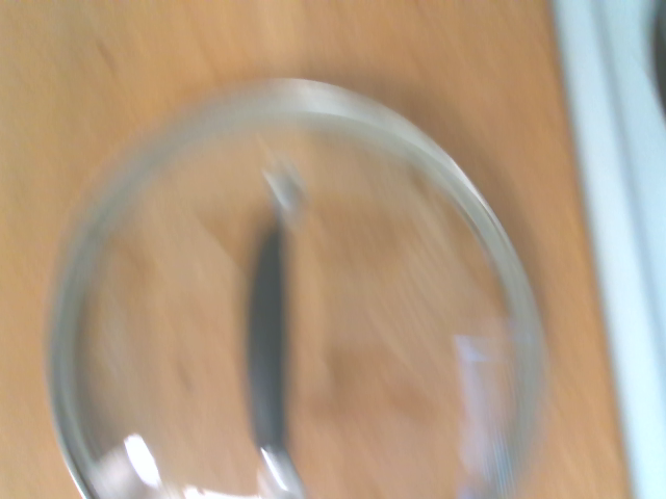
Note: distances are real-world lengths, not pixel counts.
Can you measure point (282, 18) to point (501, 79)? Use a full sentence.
A string stretched from point (282, 18) to point (501, 79) would measure 8.4 centimetres.

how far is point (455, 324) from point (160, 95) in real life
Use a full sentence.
Point (455, 324) lies at a distance from point (160, 95) of about 14.2 centimetres.

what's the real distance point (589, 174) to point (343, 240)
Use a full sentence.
Point (589, 174) and point (343, 240) are 9.2 centimetres apart.

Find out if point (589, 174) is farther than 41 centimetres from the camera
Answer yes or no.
no

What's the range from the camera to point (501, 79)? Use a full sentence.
From where the picture was taken, point (501, 79) is about 23.0 centimetres away.

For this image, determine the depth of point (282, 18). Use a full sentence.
Point (282, 18) is at a depth of 23.7 centimetres.

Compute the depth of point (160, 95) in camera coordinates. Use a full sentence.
The depth of point (160, 95) is 24.3 centimetres.

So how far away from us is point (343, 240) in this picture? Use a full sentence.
Point (343, 240) appears at a camera distance of 24.1 centimetres.

